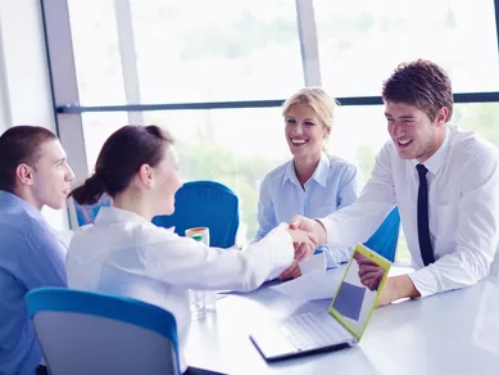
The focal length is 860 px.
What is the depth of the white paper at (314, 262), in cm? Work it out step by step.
Edges: (299, 266), (326, 261)
Real size ≈ 9.0 cm
Apparent size = √((326 - 299)² + (266 - 261)²) = 27 px
Distance from the camera = focal length × real size / apparent size = 860 × 9.0 / 27 = 286.7 cm
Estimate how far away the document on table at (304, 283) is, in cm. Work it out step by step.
Edges: (270, 288), (343, 272)
Real size ≈ 23.7 cm
Apparent size = √((343 - 270)² + (288 - 272)²) = 75 px
Distance from the camera = focal length × real size / apparent size = 860 × 23.7 / 75 = 271.8 cm
